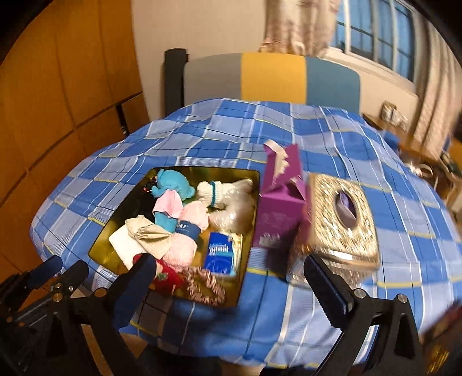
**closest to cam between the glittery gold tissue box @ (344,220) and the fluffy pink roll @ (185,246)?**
glittery gold tissue box

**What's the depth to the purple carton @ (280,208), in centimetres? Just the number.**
22.1

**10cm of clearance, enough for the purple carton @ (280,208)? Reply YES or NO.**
YES.

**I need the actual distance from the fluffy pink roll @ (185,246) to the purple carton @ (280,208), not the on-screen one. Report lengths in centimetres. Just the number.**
15.2

